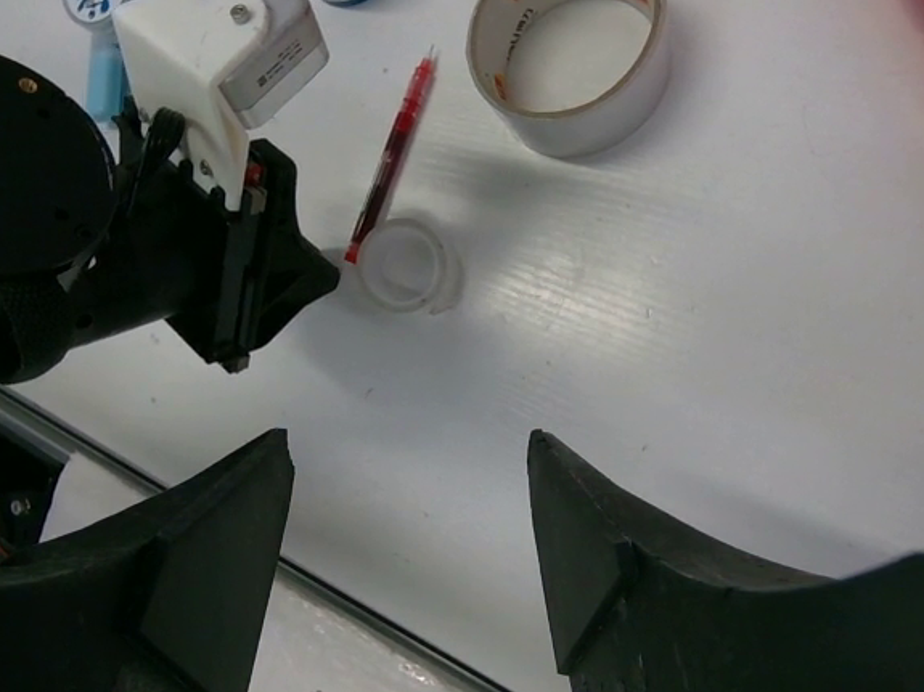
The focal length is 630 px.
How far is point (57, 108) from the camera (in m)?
0.154
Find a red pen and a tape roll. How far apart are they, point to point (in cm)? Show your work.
Red pen: at (415, 95), depth ≈ 33.6 cm
Tape roll: at (598, 124), depth ≈ 27.2 cm
Offset across the image ≈ 9.0 cm
Depth offset = 33.6 − 27.2 = 6.4 cm
Straight-line distance = √(offset across the image² + depth offset²) = √(9.0² + 6.4²) = 11.0 cm
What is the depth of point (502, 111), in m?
0.276
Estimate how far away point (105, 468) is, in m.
0.419
